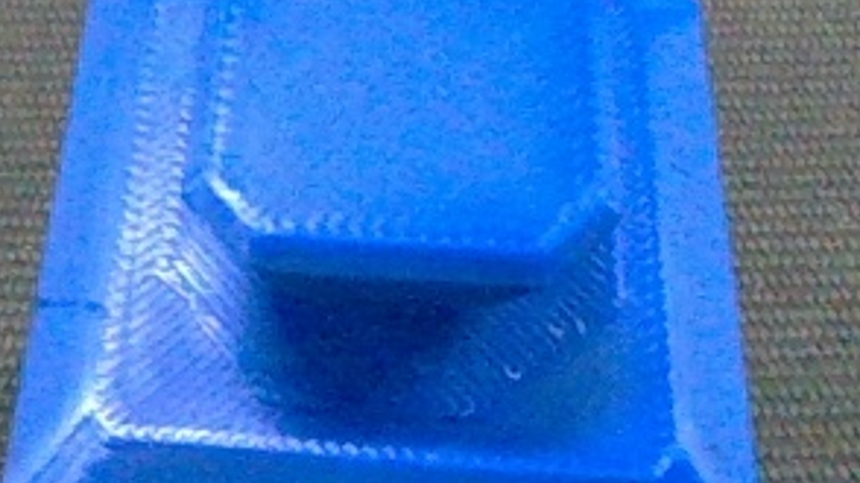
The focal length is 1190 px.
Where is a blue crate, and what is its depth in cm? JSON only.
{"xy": [381, 414], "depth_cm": 7.0}
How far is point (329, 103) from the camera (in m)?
0.066
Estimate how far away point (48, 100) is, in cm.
16.7
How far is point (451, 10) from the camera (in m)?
0.072
